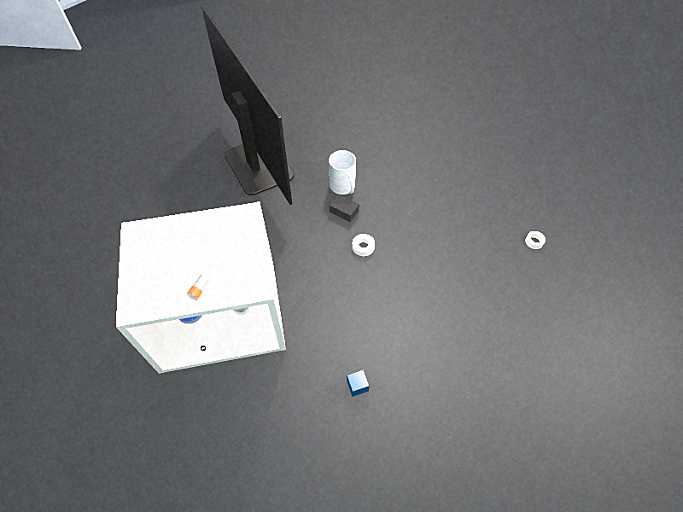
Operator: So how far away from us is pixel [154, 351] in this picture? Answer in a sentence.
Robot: From where the picture was taken, pixel [154, 351] is about 1.17 m away.
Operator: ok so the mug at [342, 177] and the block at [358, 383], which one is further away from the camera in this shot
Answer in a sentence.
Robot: As for the mug at [342, 177] and the block at [358, 383], the farther away is the mug.
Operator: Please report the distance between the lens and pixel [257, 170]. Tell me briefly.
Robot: The camera's distance to pixel [257, 170] comes out to 1.57 m.
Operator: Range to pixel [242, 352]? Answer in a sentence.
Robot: From the viewpoint of this photo, pixel [242, 352] is 1.23 m away.
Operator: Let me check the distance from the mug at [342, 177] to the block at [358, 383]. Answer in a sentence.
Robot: Between the mug at [342, 177] and the block at [358, 383], the distance is 0.62 m.
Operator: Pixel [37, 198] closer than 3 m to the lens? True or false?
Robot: true
